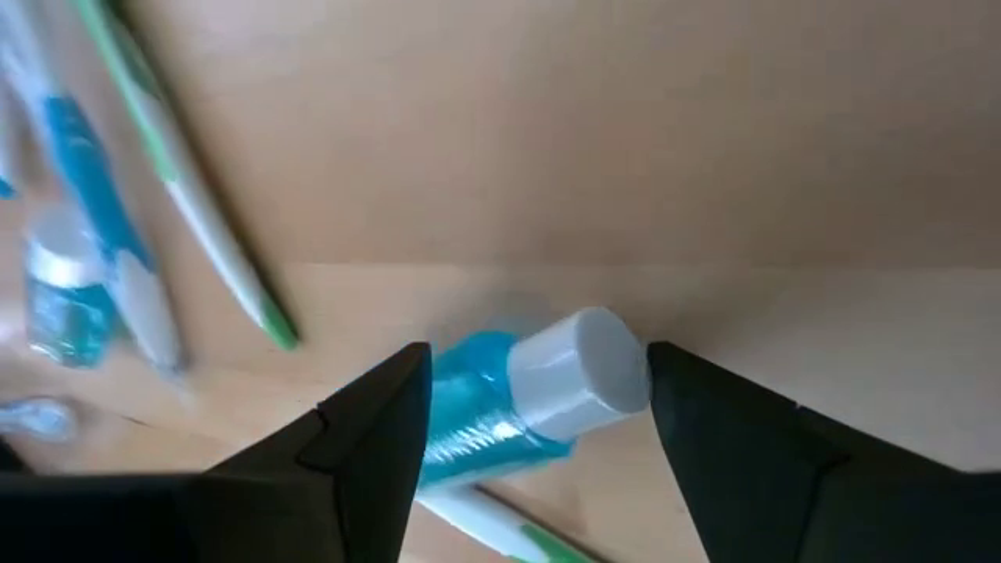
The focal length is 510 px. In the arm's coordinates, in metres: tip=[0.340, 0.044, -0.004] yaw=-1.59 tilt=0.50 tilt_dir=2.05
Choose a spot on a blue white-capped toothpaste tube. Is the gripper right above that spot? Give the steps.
Blue white-capped toothpaste tube: pixel (532, 393)
Spot straight below the gripper: (546, 363)
Gap right in the image ~ 0.001 m
Gap up in the image ~ 0.002 m
Image right, in the arm's axes = (cos(yaw), sin(yaw)) = (cos(-1.59), sin(-1.59)) = (-0.019, -1.000)
Image up, in the arm's axes = (-sin(yaw), cos(yaw)) = (1.000, -0.019)
Move = gap right * image right + gap up * image up = 0.001 * (-0.019, -1.000) + 0.002 * (1.000, -0.019) = (0.002, -0.001) m
New position = tip + move = (0.340, 0.044) + (0.002, -0.001) = (0.342, 0.043) m
Length of the move = sqrt(0.002**2 + (-0.001)**2) = 0.002 m
Lined up (within 0.02 m)? 0.002 < 0.02, so yes
